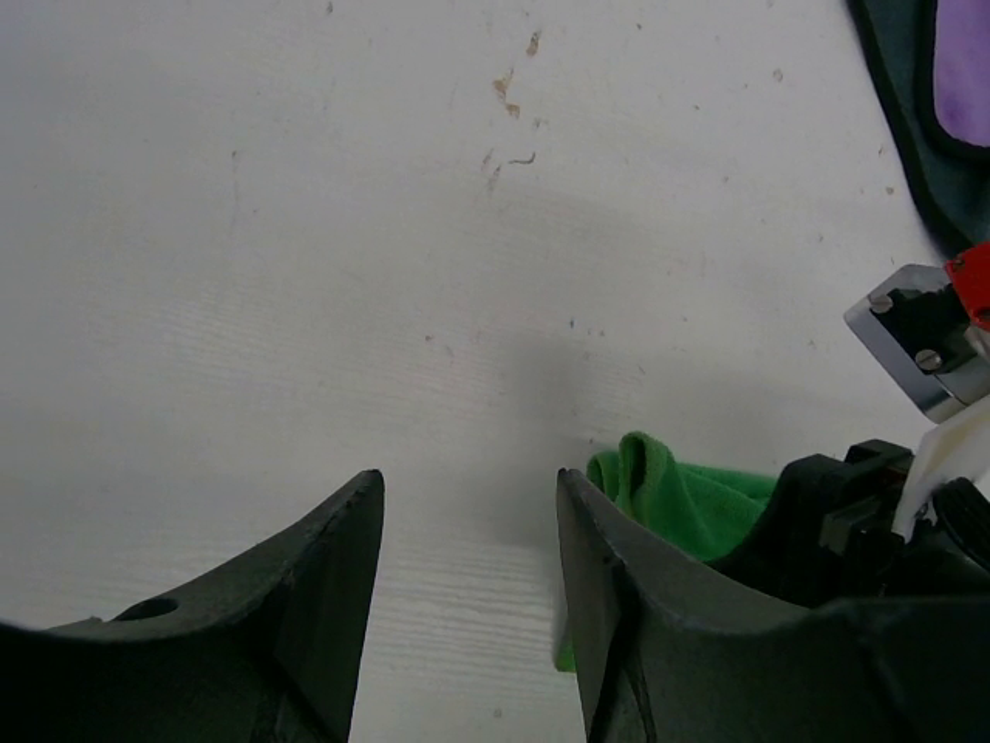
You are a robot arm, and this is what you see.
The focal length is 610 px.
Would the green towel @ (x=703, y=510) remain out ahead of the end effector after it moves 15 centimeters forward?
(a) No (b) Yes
a

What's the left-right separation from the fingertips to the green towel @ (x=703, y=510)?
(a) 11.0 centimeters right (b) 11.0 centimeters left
a

